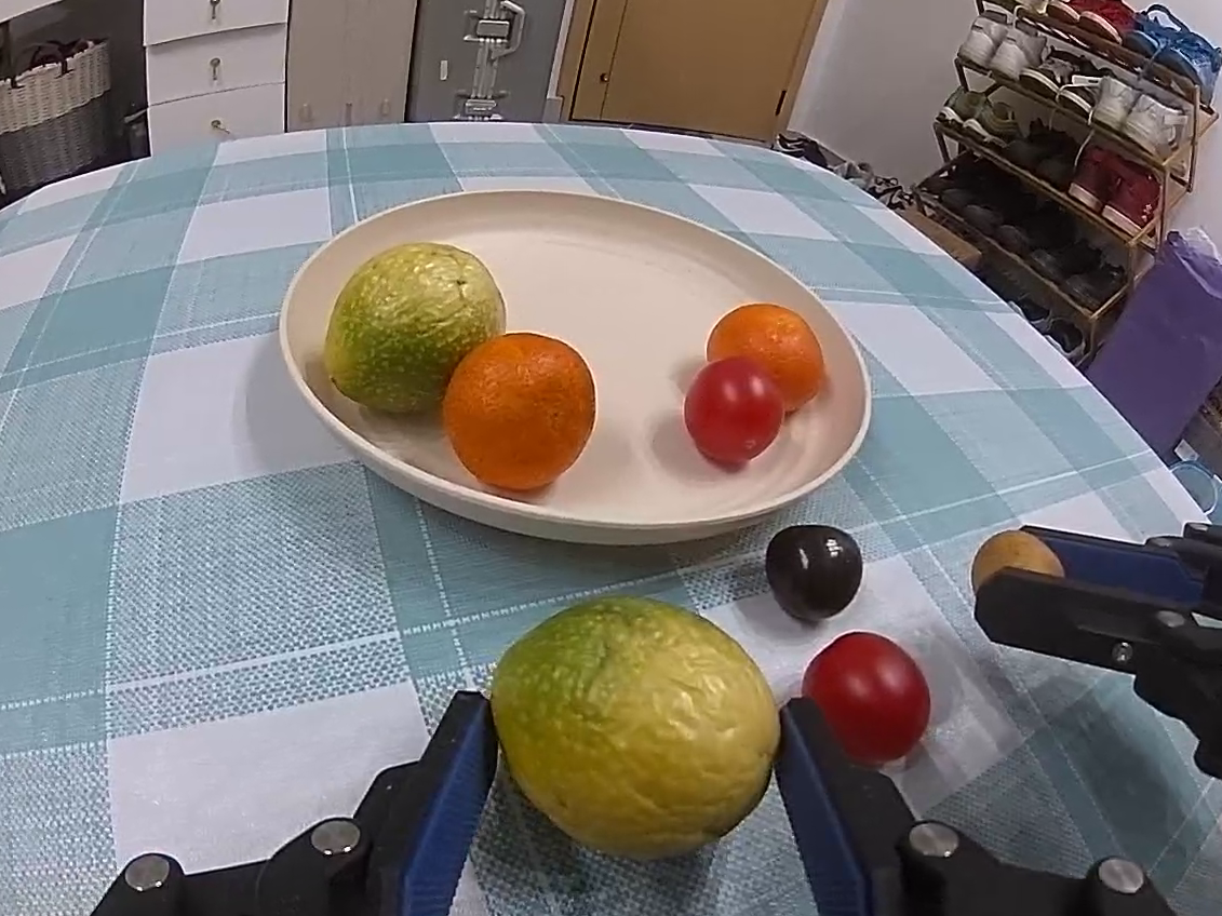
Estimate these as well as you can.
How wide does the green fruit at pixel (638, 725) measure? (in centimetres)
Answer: 4.5
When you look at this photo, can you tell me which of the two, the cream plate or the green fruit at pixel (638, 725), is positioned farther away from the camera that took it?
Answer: cream plate
